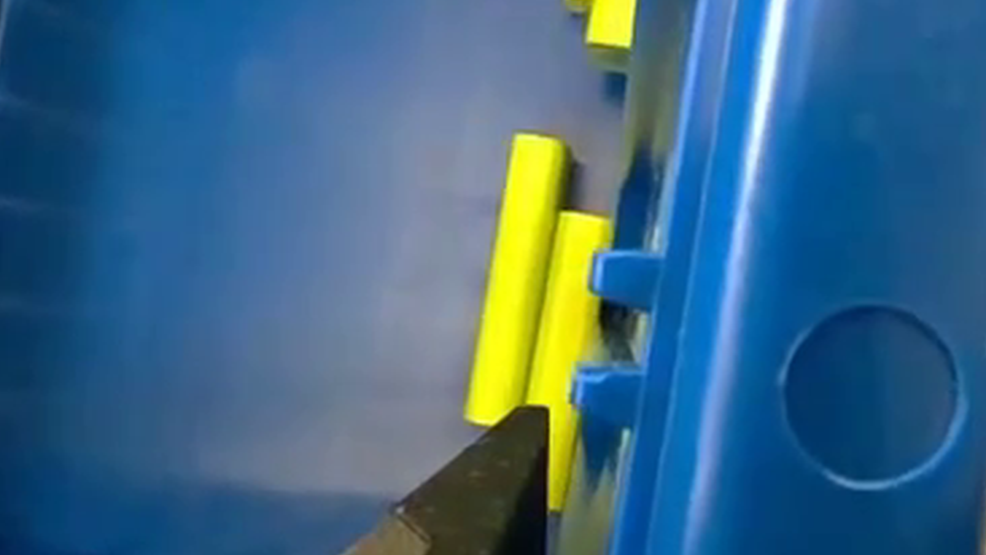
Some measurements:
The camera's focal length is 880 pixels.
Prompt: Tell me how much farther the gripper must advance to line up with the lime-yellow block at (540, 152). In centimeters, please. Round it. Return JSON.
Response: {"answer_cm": 8}

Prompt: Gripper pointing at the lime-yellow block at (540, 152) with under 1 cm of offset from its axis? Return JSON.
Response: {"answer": false}

